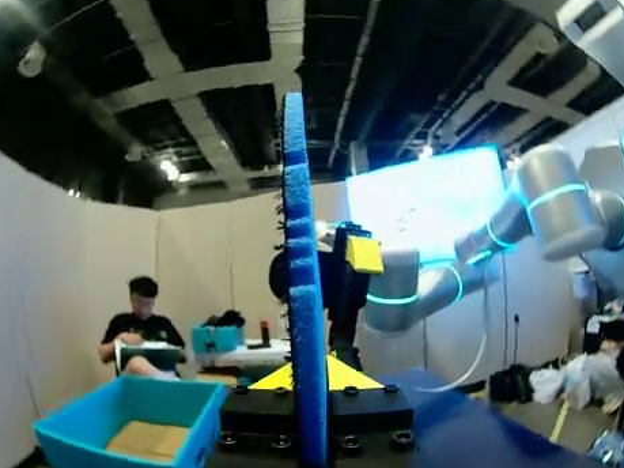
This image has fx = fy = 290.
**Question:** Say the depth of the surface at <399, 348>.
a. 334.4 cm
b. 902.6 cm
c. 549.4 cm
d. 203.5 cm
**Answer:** d

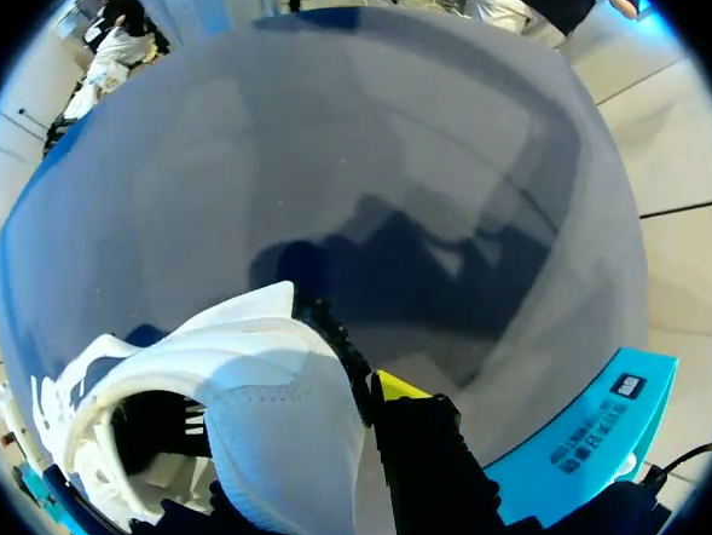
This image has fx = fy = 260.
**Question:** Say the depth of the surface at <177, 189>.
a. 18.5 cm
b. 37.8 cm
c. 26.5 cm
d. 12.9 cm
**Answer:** a

